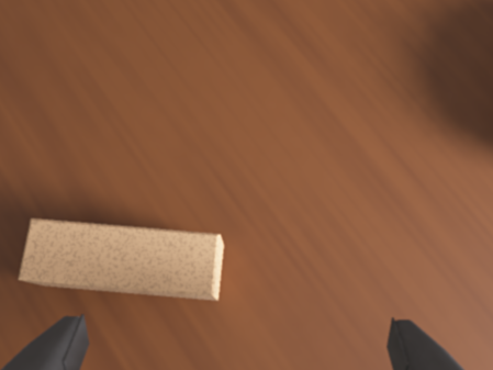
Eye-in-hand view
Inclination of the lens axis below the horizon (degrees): 74
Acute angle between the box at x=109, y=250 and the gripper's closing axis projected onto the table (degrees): 4
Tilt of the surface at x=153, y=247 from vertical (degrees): 90
